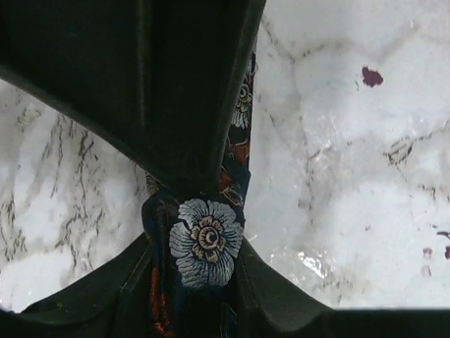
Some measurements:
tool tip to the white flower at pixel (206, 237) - 43 mm
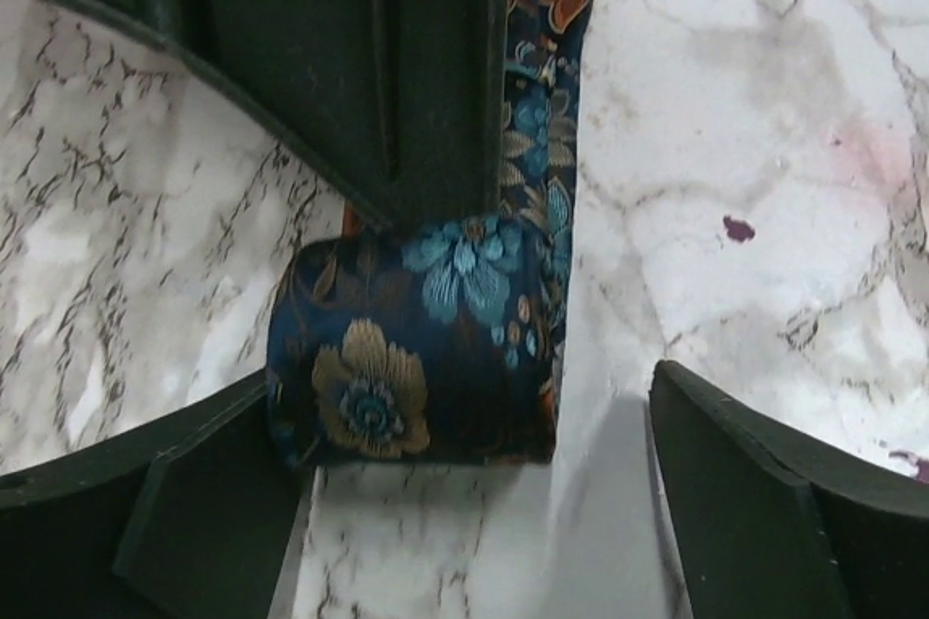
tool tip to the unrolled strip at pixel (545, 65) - 89 mm
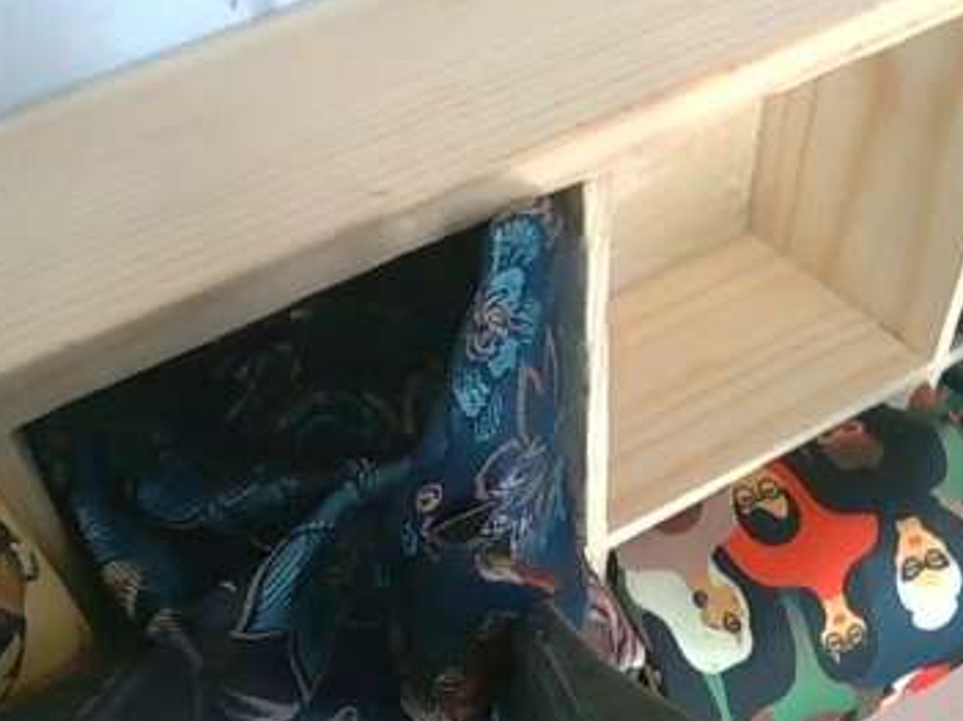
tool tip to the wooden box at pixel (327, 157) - 61 mm
